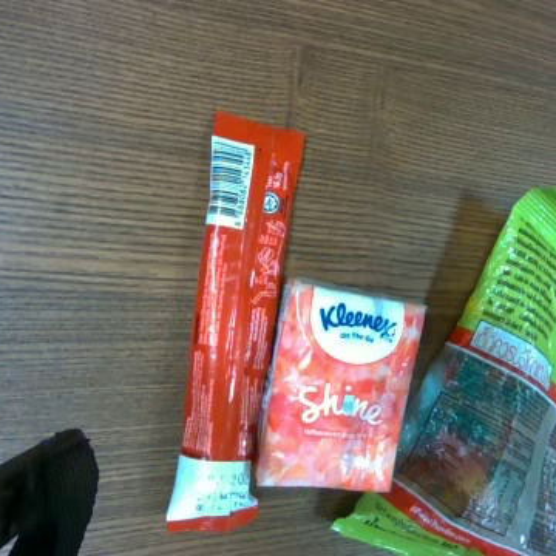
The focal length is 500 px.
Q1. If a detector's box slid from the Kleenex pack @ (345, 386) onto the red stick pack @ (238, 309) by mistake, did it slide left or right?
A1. left

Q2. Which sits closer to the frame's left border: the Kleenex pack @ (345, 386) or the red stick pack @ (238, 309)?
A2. the red stick pack

